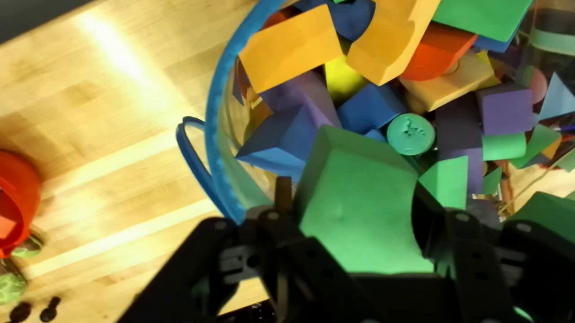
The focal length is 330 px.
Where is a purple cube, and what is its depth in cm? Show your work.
Position in the image: (505, 110)
Edge pixels: (480, 114), (532, 104)
Apparent span = √((532 − 480)² + (114 − 104)²) = 53 px
Actual span ≈ 4.2 cm
Depth = focal length × actual span ÷ apparent span = 330 × 4.2 ÷ 53 = 26.2 cm
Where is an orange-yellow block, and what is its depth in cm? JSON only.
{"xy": [289, 54], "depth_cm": 23.0}
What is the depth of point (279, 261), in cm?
9.9
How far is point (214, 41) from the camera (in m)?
0.395
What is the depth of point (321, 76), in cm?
31.5
